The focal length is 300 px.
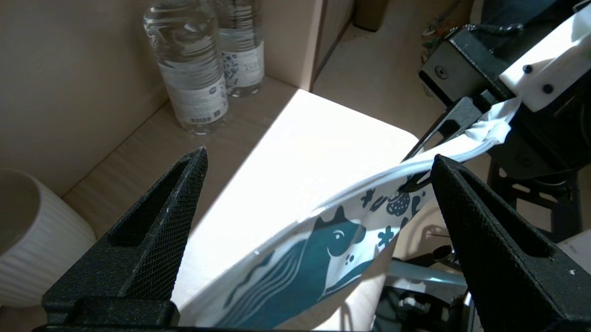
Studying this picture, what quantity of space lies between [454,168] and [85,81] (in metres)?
0.351

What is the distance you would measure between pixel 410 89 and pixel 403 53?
332 mm

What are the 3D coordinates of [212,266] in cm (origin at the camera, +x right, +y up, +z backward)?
(-8.2, -9.9, -29.8)

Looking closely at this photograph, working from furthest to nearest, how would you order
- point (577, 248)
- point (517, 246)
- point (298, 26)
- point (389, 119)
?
point (389, 119)
point (298, 26)
point (577, 248)
point (517, 246)

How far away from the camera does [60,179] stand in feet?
1.067

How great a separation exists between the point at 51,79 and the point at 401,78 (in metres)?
1.789

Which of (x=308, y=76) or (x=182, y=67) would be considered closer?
(x=182, y=67)

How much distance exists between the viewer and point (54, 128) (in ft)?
0.999

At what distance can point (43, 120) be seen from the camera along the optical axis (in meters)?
0.294

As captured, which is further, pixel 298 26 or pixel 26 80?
pixel 298 26

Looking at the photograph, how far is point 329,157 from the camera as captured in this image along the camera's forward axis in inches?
15.34

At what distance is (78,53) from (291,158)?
0.808ft

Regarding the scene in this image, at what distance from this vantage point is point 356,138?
1.352 feet

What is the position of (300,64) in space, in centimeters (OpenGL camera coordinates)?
(0.8, 14.2, -42.5)

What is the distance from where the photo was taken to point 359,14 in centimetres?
197.6

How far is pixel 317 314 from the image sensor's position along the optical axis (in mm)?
285

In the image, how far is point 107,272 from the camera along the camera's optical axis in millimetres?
68
